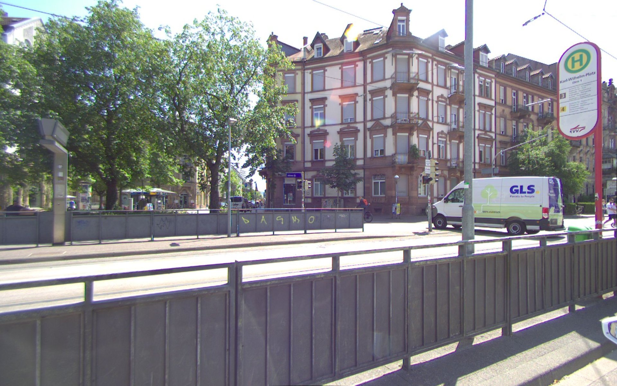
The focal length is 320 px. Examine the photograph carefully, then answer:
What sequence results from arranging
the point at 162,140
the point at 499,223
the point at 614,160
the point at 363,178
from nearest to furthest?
the point at 499,223
the point at 162,140
the point at 363,178
the point at 614,160

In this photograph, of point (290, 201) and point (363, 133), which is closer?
point (363, 133)

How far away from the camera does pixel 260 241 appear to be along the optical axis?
33.3 ft

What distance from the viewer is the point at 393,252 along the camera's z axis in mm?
8708

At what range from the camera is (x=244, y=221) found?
11.9m

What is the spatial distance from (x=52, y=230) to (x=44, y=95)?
9.18 m

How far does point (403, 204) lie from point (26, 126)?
1065 inches

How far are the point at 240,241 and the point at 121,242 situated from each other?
11.6ft

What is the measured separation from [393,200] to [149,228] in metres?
20.8

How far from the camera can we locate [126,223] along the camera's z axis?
32.8ft

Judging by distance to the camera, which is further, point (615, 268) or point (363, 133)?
point (363, 133)

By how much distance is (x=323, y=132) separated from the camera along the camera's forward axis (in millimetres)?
33404

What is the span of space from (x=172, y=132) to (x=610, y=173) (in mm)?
62036

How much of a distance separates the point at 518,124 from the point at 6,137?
159 ft

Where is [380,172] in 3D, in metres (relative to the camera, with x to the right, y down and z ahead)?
(6.77, -2.11, 30.94)

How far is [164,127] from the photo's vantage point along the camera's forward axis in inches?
708

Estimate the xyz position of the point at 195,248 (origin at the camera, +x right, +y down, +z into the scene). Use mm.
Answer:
(-3339, 1472, 9164)

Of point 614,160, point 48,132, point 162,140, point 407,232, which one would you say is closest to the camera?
point 48,132

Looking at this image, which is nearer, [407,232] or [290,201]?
[407,232]

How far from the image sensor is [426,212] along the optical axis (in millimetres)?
15322

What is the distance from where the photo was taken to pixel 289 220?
12803mm

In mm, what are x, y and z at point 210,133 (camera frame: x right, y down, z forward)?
(-5628, -3337, 17702)

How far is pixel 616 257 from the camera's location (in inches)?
185
